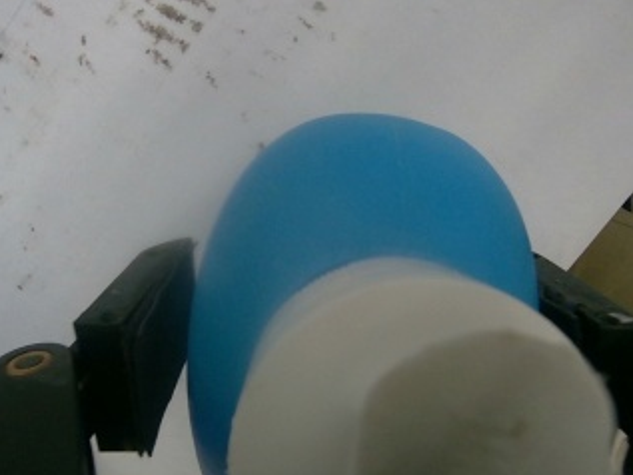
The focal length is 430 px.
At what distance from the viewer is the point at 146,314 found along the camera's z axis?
0.235 ft

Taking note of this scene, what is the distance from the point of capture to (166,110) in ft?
0.694

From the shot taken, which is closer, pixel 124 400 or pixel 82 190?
pixel 124 400

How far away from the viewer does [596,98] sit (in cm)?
22.7

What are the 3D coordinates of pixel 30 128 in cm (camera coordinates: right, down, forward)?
(-14.3, -5.5, 20.8)

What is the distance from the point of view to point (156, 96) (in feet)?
0.690

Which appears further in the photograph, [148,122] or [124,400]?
[148,122]

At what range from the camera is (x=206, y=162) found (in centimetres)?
21.6

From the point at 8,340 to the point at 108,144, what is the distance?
0.117 m

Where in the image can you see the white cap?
(426,378)

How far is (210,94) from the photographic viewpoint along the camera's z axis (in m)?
0.212

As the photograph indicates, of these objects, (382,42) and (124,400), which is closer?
(124,400)

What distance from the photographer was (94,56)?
20.6 centimetres

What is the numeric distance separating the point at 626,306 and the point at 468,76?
261 millimetres

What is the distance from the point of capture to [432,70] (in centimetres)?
21.9

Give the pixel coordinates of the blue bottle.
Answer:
(368, 208)

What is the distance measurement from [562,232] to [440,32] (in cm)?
12.1

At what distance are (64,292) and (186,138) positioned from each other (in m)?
0.103

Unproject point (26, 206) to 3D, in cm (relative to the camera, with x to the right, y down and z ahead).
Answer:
(-14.8, -1.6, 21.2)
